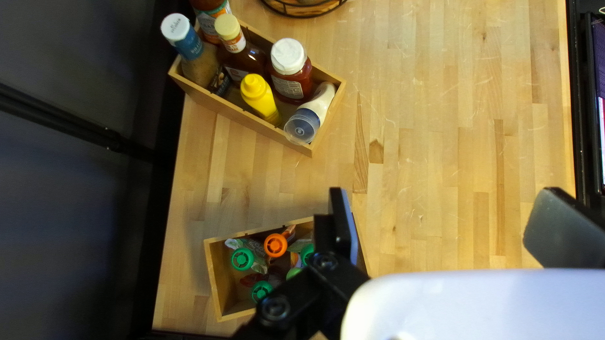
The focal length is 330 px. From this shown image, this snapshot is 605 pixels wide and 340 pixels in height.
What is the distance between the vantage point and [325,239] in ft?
0.405

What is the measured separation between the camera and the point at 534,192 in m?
0.616

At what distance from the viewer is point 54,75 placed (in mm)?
567

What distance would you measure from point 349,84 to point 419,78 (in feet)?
0.462

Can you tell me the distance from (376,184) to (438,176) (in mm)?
118

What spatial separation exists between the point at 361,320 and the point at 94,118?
29.45 inches

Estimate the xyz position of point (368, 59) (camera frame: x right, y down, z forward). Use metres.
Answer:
(0.138, -0.239, 0.676)

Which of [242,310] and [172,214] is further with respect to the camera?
[172,214]

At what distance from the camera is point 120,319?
75.9 cm

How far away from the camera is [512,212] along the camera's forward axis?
2.008 ft

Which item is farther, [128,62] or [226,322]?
[128,62]

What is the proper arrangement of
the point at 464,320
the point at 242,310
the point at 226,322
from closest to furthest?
the point at 464,320 < the point at 242,310 < the point at 226,322

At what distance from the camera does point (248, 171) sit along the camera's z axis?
25.66 inches

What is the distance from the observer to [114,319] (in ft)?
2.430

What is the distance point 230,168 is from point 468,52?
0.530m

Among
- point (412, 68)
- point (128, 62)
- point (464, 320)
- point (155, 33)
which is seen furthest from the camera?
point (155, 33)

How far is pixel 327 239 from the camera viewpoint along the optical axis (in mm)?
123

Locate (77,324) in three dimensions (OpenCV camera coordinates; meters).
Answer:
(-0.427, 0.281, 0.636)

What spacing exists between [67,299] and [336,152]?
0.570 metres

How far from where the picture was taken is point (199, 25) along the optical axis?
0.543m

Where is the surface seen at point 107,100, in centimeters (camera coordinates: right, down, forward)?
(-40.7, -16.3, 70.1)

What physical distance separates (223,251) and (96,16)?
522 mm

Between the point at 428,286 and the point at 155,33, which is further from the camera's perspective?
the point at 155,33
